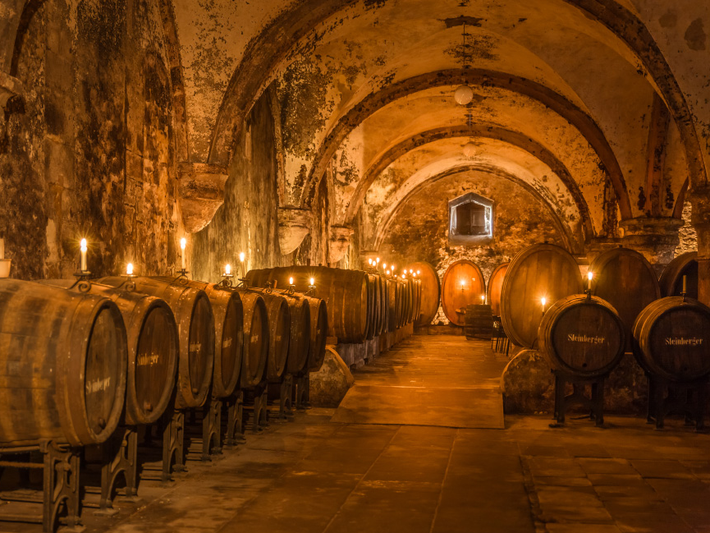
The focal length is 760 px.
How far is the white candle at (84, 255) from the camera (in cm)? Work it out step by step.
Edge pixels: (83, 238), (84, 272)
True size ≈ 16.3 cm
Apparent size = √((84 - 83)² + (272 - 238)²) = 34 px
Distance from the camera = focal length × true size / apparent size = 760 × 16.3 / 34 = 364.4 cm
